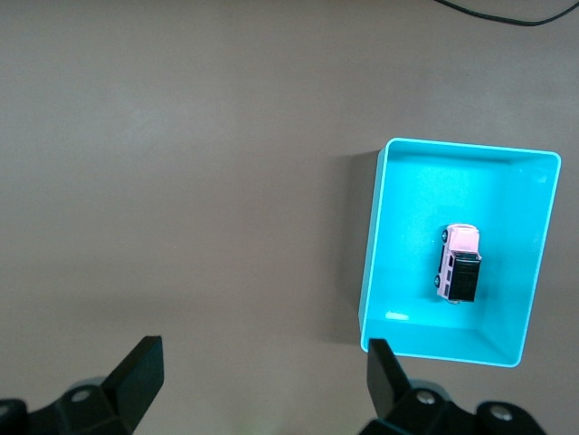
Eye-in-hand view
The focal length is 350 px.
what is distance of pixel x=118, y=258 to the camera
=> 24.0 in
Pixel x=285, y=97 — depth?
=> 22.0 in
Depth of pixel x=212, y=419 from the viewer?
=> 25.3 in
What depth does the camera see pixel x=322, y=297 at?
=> 23.7 in
